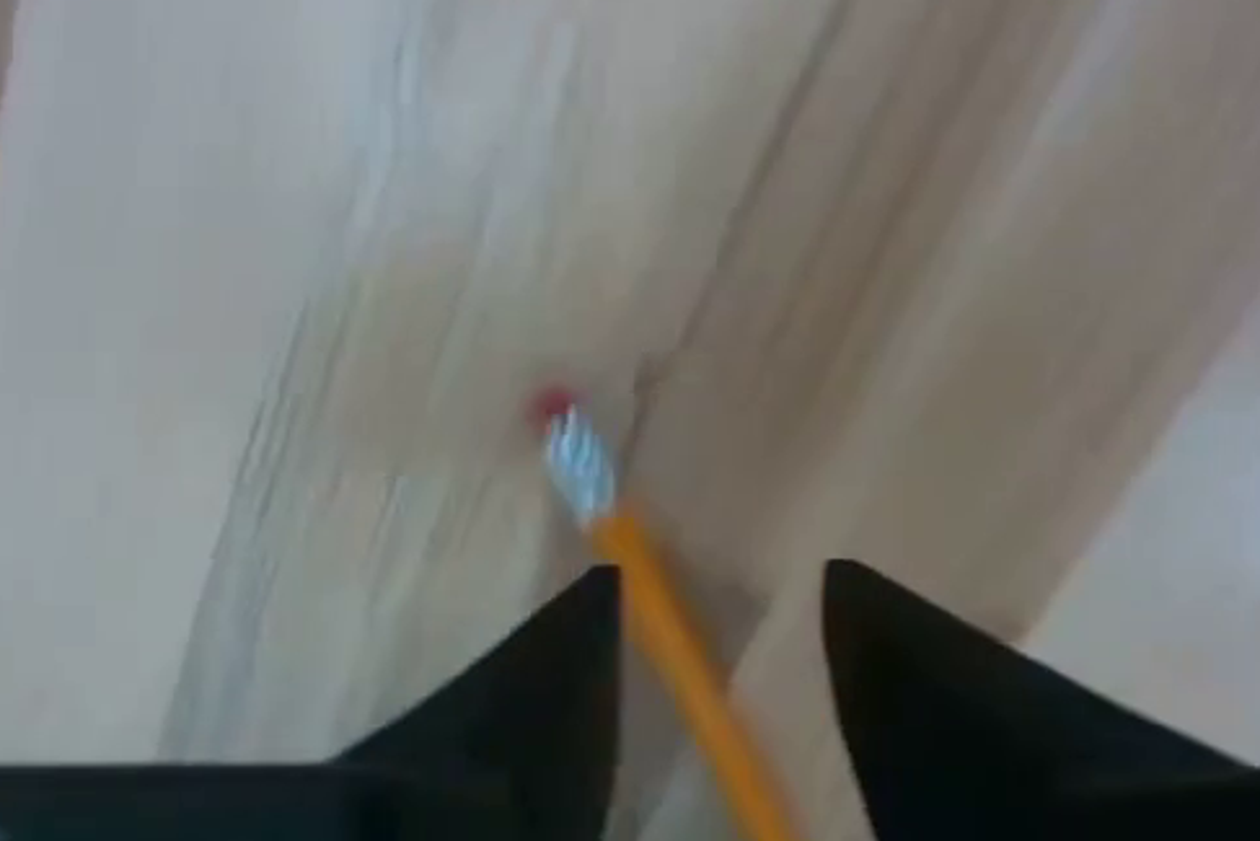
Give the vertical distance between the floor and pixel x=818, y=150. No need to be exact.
0 millimeters
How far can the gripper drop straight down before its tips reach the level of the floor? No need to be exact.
24 millimeters
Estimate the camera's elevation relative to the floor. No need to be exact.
121 millimeters
